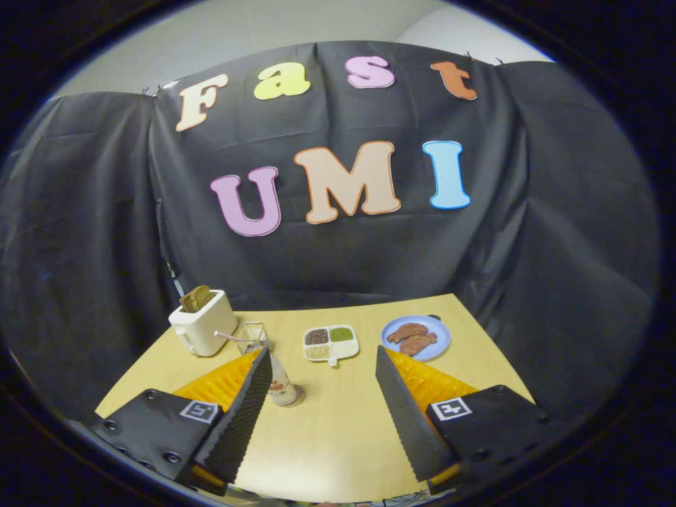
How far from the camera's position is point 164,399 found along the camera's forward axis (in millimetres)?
55

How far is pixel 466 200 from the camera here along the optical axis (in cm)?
74.8

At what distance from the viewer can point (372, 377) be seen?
0.466m

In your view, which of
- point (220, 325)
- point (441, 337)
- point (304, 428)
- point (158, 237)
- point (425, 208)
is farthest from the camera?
point (158, 237)

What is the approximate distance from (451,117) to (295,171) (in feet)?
2.155

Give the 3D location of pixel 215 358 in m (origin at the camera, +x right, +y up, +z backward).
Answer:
(-0.370, -0.360, -0.557)

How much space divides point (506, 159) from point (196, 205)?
1318mm

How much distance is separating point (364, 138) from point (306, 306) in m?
0.813

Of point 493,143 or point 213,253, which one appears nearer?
point 493,143

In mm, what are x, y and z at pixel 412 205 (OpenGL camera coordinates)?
(267, 200, -786)

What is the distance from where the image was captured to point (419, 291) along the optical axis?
2.841 ft

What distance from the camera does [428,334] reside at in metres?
0.565

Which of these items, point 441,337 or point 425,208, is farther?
point 425,208

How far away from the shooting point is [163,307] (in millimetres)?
880

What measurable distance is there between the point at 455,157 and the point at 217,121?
0.973m

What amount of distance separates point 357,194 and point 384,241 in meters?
0.219

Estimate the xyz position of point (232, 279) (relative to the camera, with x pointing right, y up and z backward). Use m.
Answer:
(-0.481, -0.132, -0.974)

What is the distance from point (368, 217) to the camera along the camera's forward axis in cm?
81.9

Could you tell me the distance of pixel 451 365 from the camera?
454 millimetres

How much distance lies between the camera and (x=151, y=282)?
83.5 cm

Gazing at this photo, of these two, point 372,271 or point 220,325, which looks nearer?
point 220,325

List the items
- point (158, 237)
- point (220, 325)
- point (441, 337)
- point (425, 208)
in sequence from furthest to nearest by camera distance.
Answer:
point (158, 237), point (425, 208), point (220, 325), point (441, 337)

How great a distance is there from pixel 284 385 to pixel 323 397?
0.111 metres
